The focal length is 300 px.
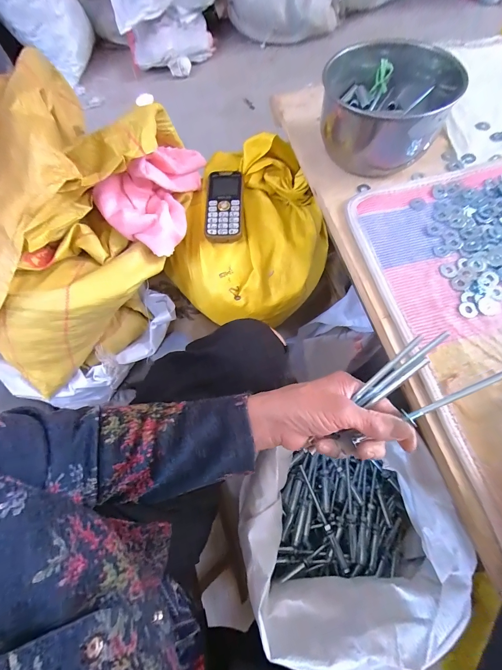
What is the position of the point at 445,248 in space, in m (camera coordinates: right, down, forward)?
(0.237, -0.105, 0.361)

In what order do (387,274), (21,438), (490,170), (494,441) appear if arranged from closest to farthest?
(21,438) → (494,441) → (387,274) → (490,170)

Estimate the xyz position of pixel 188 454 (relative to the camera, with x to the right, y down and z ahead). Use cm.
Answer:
(-6.0, 11.5, 28.4)

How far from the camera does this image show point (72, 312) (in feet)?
1.339

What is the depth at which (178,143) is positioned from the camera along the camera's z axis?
0.487 meters

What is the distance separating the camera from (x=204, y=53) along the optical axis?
1527 millimetres

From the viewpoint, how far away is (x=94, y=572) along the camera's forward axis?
0.234 metres

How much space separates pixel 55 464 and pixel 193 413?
12.7 cm

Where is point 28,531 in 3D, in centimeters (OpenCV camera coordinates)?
(-15.1, 13.3, 20.0)

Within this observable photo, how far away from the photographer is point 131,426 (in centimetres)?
29.7

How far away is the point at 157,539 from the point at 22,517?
173 millimetres

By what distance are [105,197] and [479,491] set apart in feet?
1.825

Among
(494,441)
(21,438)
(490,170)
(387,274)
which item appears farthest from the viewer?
(490,170)

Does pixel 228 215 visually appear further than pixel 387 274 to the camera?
Yes

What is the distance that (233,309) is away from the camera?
0.476 meters

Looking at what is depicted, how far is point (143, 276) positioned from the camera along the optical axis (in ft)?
1.426

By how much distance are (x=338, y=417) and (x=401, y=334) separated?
0.434 feet

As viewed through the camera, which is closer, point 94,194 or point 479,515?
point 479,515

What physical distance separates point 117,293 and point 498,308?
0.471m

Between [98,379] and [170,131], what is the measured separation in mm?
425

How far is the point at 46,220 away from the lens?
1.224 ft

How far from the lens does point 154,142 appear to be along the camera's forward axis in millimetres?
453
